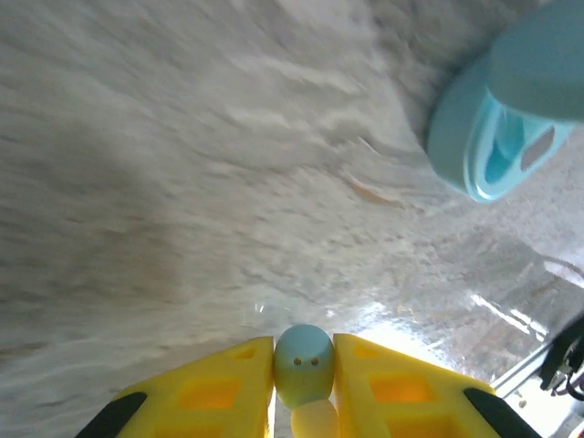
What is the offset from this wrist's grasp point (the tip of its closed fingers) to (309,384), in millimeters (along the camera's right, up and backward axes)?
(2, -3, 11)

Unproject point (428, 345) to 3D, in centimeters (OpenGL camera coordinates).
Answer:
(6.2, -5.9, -16.6)

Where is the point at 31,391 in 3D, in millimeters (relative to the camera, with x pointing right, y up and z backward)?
(-53, -34, -71)

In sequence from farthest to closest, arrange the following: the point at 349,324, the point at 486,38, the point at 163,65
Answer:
the point at 349,324 > the point at 486,38 > the point at 163,65

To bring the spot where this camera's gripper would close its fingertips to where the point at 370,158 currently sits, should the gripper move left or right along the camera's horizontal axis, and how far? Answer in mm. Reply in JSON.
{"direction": "right", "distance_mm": 19}

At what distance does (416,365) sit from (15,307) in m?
0.075

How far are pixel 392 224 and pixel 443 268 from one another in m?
0.046

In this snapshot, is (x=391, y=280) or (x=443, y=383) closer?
(x=443, y=383)

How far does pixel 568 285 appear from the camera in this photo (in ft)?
0.853

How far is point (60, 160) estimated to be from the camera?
0.188ft

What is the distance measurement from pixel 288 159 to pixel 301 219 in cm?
1.7

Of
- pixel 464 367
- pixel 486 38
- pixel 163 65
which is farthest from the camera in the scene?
pixel 464 367

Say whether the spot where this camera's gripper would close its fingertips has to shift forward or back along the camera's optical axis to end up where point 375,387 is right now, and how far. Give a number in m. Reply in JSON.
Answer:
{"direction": "back", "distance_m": 0.023}

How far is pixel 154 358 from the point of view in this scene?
0.275 feet

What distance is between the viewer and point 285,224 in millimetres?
89

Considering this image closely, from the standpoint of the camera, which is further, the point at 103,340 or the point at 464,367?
the point at 464,367

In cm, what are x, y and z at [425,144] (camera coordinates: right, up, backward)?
(3.8, 2.2, -10.5)

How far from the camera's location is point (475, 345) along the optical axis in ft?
0.667

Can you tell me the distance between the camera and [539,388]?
1.174ft

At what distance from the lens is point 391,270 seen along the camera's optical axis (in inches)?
4.86

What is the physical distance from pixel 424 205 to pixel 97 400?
4.16 inches

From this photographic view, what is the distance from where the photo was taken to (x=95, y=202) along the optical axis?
63mm

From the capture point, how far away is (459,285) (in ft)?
0.519

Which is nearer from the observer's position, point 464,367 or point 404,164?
point 404,164

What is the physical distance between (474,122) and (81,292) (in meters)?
0.095

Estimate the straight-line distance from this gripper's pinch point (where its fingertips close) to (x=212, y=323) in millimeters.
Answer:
24

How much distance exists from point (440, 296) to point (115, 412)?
0.131m
